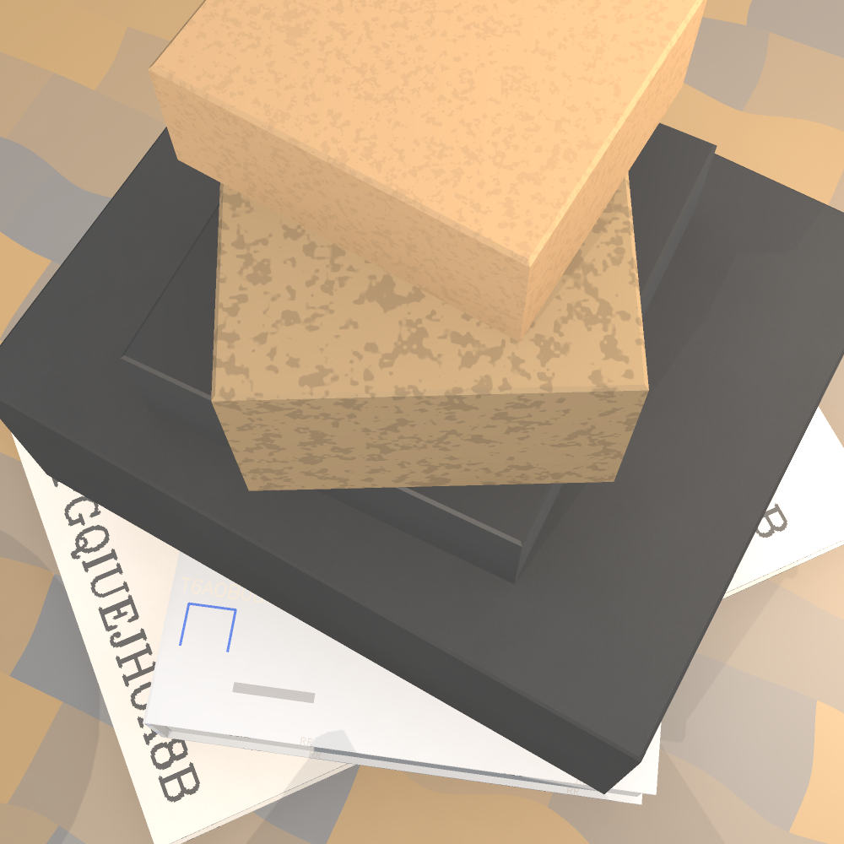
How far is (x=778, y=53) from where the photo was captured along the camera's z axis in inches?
19.38

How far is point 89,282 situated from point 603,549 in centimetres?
14.8

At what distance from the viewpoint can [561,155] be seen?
215 mm

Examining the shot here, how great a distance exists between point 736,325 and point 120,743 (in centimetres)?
21.8

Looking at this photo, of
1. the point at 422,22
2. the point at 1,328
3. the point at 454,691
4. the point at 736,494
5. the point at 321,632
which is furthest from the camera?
the point at 1,328

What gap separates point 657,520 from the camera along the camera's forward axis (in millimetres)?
310

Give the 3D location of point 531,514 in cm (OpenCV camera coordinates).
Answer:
(2.3, 2.0, 27.7)

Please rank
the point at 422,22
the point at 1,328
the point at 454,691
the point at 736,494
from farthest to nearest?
the point at 1,328
the point at 454,691
the point at 736,494
the point at 422,22

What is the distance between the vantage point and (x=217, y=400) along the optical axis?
232 mm

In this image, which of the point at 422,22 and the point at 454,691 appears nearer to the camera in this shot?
the point at 422,22

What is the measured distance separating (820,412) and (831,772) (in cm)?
11.5

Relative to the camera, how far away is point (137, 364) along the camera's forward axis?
0.956ft

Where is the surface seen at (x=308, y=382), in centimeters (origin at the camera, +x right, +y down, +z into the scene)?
(-2.0, -0.7, 23.2)

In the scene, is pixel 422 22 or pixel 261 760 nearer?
pixel 422 22

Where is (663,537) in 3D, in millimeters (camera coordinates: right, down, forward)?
(58, 27, 309)

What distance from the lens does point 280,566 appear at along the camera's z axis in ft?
1.040

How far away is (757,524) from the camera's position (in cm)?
31.0

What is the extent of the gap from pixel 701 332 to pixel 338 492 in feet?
0.332

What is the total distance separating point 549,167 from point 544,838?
0.241m

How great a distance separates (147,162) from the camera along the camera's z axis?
349 millimetres

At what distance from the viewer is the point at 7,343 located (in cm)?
32.9

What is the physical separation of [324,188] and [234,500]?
0.110 meters

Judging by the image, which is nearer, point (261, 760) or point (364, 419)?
point (364, 419)
